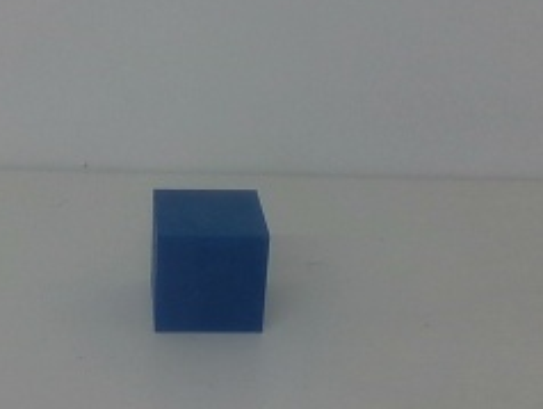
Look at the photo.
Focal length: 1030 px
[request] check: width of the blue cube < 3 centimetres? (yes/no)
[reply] no
